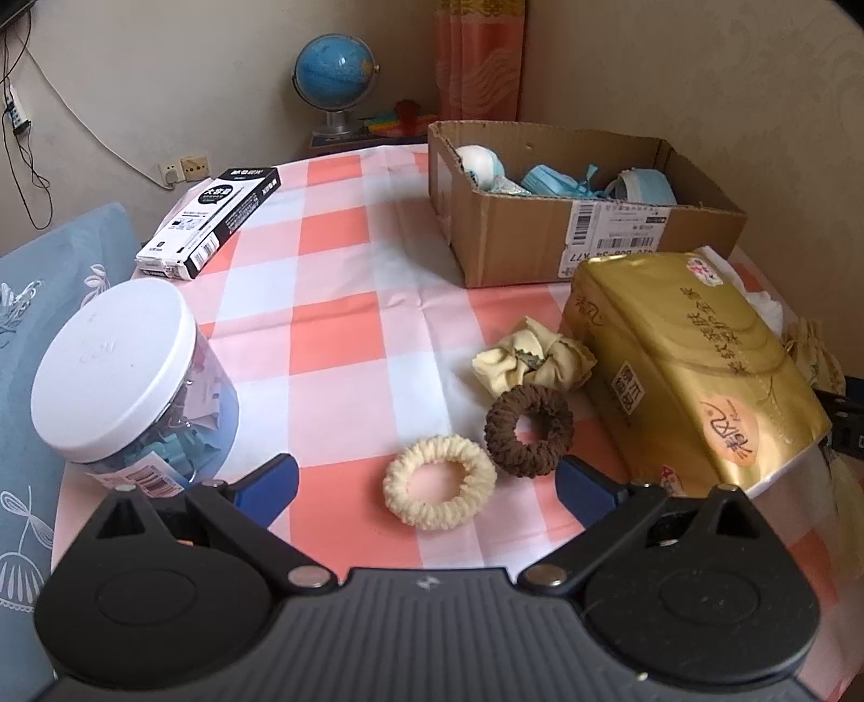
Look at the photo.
**Which is the more faraway one, the cardboard box near (x=505, y=240) or the gold tissue pack near (x=694, y=388)?
A) the gold tissue pack
B) the cardboard box**
B)

**Seen from the camera, which is farther off, the beige scrunchie near (x=535, y=354) or the cream scrunchie near (x=424, y=515)?
A) the beige scrunchie
B) the cream scrunchie**
A)

**Quick one: is the cream scrunchie near (x=424, y=515) under 2 centimeters wide?
A) Yes
B) No**
B)

